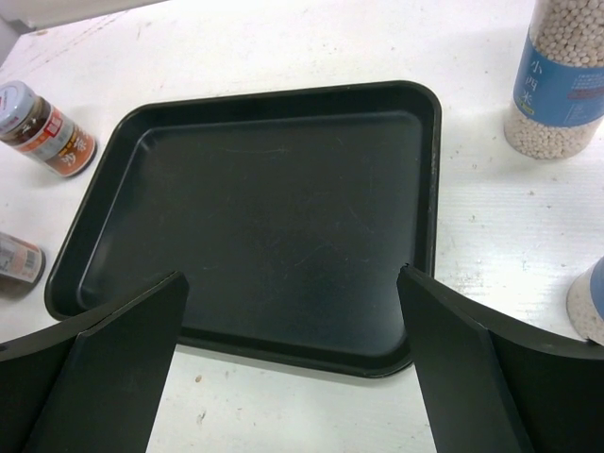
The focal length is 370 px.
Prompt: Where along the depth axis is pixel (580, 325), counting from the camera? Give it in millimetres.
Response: That's 217 millimetres.

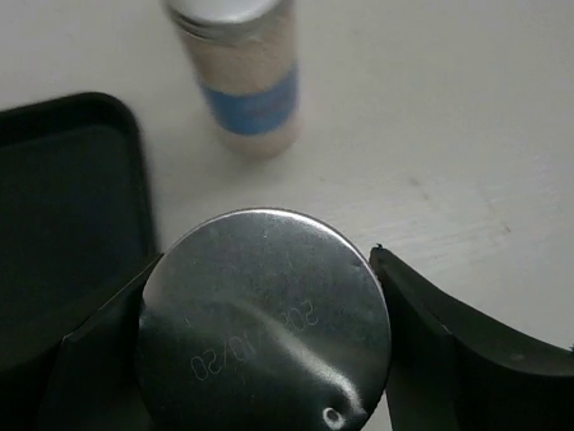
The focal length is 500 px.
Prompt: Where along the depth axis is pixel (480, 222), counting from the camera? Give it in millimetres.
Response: That's 324 millimetres.

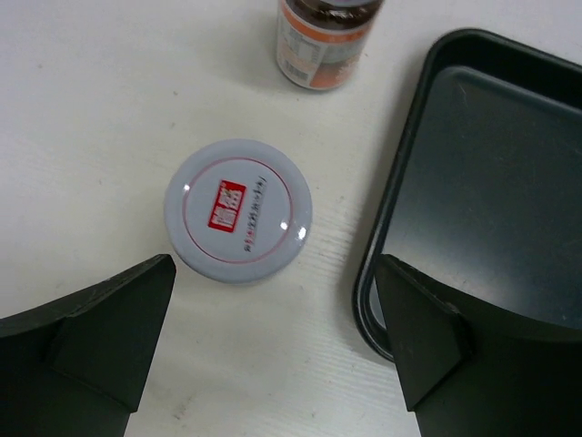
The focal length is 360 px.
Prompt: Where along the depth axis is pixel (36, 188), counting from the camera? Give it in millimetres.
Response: That's 234 millimetres.

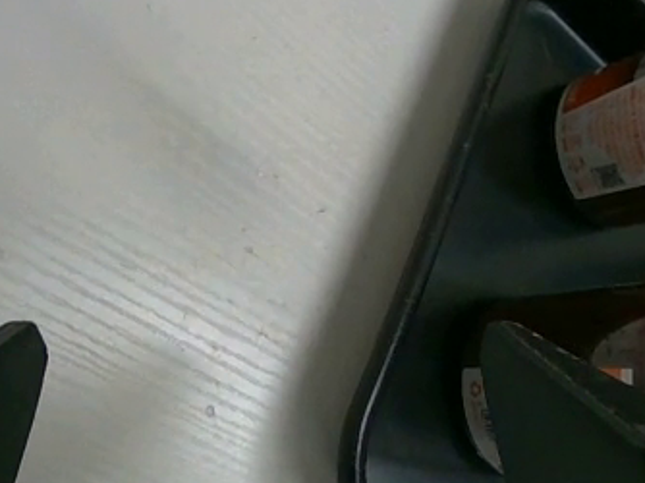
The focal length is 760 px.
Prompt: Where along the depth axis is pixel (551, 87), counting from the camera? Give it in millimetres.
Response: That's 298 millimetres.

